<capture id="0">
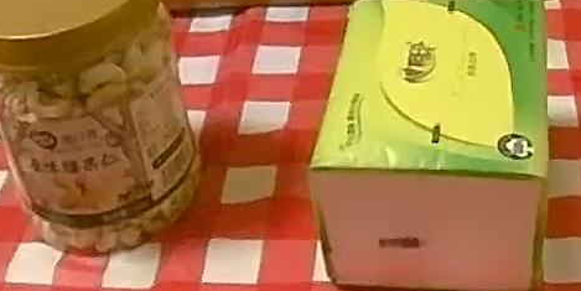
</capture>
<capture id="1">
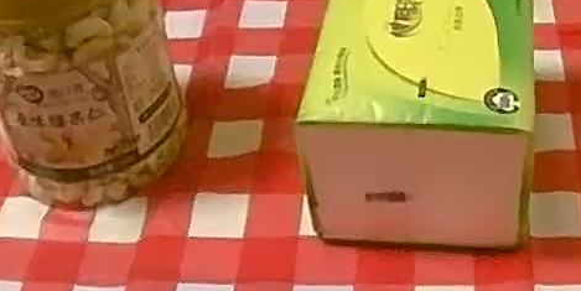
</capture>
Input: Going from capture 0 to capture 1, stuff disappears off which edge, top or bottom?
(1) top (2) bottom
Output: 1
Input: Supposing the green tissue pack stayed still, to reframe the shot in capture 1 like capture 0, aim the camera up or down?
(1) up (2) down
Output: 1
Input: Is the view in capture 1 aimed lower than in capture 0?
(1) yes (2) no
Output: 1
